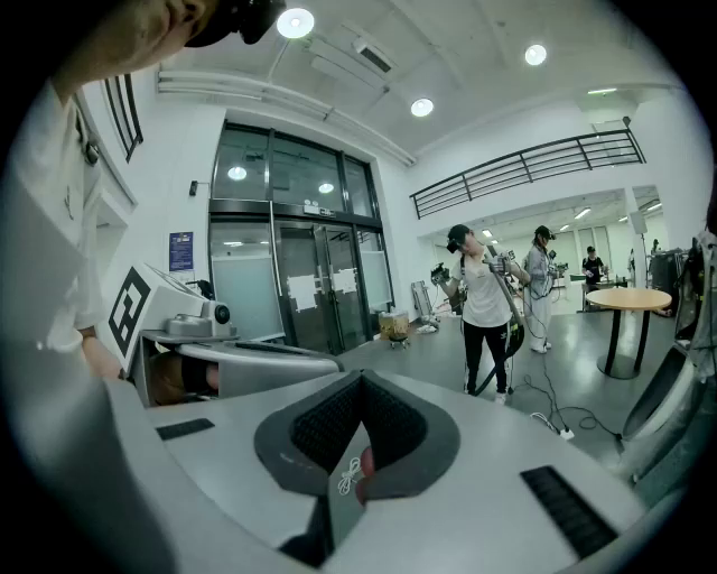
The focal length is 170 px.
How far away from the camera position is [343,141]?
3104mm

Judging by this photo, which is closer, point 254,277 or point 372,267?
point 254,277

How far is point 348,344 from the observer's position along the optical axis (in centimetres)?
311.5

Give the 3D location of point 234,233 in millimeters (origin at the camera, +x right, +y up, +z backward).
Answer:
(-1809, 739, -2059)

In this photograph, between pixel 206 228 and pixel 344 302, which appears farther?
pixel 344 302

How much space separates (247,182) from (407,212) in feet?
12.25

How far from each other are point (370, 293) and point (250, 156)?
3.49 m

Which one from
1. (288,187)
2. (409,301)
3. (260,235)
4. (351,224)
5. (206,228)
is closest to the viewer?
(206,228)

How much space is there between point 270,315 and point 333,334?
1.13 m

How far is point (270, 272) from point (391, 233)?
269.1cm

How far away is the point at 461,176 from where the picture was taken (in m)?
3.54

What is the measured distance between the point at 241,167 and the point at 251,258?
1608 mm

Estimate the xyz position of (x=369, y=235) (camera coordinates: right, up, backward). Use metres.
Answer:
(0.201, 1.109, -3.740)

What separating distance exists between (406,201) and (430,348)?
3.76 metres

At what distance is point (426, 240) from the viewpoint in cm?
471.8

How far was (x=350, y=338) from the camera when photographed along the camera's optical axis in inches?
124.03

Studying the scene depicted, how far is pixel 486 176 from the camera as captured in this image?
10.200ft

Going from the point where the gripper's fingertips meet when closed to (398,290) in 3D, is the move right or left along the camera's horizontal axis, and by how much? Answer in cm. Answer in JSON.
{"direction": "right", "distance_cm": 88.3}

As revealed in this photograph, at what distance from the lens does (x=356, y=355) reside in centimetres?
278.0

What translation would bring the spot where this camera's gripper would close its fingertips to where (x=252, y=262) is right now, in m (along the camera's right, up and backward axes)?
(-1.554, 0.373, -2.100)

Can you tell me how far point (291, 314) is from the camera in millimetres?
2493

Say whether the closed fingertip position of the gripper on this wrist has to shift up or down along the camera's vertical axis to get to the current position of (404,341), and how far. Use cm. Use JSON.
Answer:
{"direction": "down", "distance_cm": 94.7}

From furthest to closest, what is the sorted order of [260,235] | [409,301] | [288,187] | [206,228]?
1. [409,301]
2. [288,187]
3. [260,235]
4. [206,228]

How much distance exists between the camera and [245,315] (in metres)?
2.10

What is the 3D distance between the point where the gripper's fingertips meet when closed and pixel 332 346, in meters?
3.02

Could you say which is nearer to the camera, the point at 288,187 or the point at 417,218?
the point at 288,187

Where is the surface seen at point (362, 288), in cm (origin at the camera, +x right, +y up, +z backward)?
(4.4, -7.6, -342.1)
